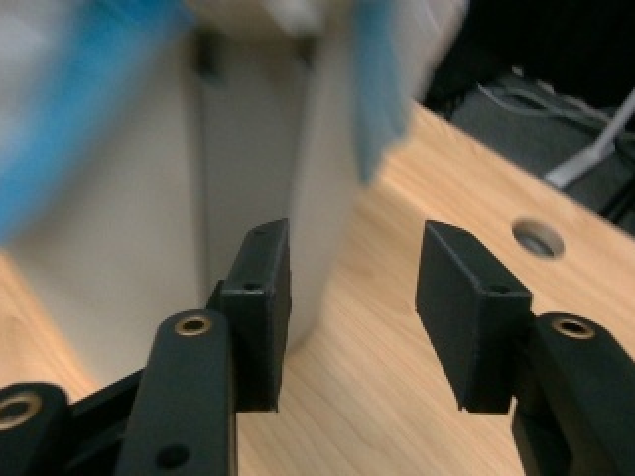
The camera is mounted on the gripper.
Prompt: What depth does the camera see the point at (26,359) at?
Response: About 0.26 metres.

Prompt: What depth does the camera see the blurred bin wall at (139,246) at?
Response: About 0.16 metres.

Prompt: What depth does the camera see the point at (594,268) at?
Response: About 0.39 metres.

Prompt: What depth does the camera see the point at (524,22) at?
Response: About 1.84 metres.

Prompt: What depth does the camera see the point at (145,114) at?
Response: About 0.13 metres.

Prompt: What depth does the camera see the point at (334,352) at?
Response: About 0.30 metres.

